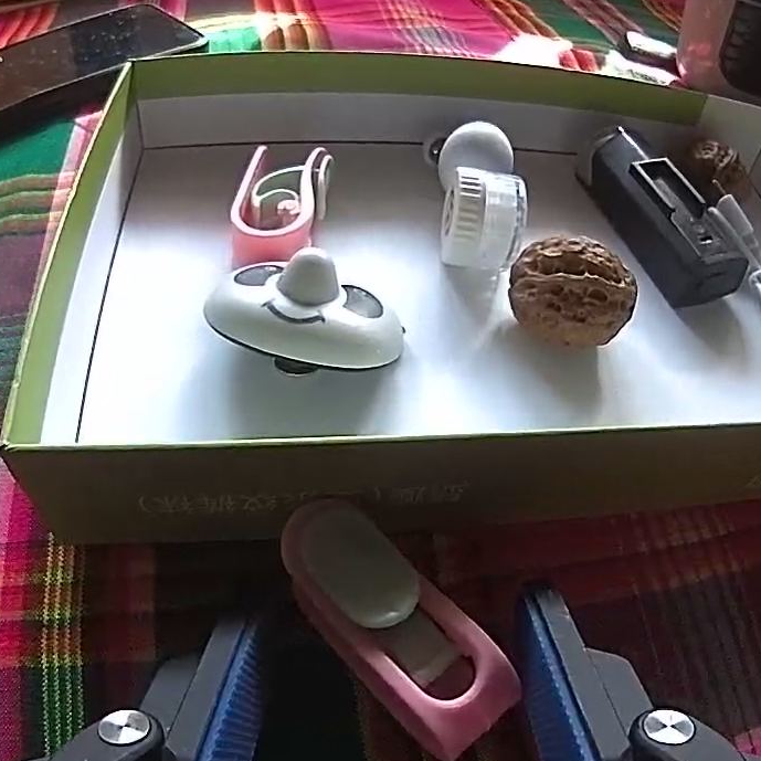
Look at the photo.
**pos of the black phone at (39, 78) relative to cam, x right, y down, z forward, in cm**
(-14.0, -13.7, 21.9)

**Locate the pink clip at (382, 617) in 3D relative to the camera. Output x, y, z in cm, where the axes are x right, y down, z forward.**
(-0.2, 3.1, 10.7)

